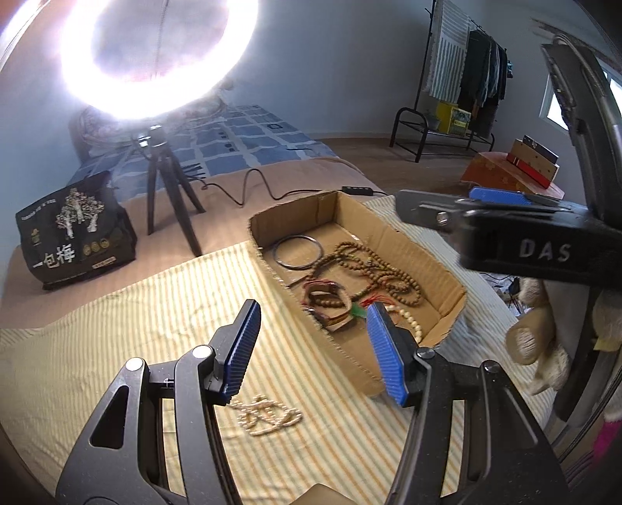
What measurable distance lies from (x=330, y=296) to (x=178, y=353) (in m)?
0.198

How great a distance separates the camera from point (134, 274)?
0.293 metres

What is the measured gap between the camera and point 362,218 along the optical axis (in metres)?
0.361

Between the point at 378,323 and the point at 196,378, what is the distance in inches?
3.01

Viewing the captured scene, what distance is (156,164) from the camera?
0.915 feet

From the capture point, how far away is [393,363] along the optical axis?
75 mm

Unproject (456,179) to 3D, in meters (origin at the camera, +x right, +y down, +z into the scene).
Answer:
(1.100, -0.499, 1.533)

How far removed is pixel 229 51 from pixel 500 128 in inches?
123.06

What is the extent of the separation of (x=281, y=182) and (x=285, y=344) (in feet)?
1.207

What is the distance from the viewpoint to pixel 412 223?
12.0 centimetres

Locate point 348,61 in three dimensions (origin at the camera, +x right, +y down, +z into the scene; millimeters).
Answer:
(285, -1403, 1423)

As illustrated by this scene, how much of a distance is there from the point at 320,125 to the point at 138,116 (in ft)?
5.695

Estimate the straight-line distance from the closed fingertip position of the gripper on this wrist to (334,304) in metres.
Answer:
0.163

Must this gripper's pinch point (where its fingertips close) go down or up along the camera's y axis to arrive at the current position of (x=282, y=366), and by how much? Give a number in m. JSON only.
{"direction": "down", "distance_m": 0.093}

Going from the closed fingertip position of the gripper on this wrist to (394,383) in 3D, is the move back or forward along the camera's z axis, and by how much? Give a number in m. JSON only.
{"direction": "back", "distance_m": 0.060}

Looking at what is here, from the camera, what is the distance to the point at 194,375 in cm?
6.3

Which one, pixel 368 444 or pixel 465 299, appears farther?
pixel 465 299

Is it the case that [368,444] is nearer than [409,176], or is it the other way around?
[368,444]

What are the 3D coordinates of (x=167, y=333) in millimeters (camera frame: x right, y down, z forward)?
(-172, 105, 235)

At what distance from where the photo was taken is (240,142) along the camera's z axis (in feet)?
2.437

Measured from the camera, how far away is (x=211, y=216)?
0.411m

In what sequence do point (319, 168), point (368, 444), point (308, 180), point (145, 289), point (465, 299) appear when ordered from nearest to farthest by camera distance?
point (368, 444) < point (465, 299) < point (145, 289) < point (308, 180) < point (319, 168)

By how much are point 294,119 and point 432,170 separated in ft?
3.625

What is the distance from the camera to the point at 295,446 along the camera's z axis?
166mm

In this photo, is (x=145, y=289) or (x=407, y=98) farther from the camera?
(x=407, y=98)

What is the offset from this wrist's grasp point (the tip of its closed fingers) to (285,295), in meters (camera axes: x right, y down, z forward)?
(-0.027, 0.018, 0.119)

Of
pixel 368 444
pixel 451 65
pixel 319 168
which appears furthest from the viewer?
pixel 451 65
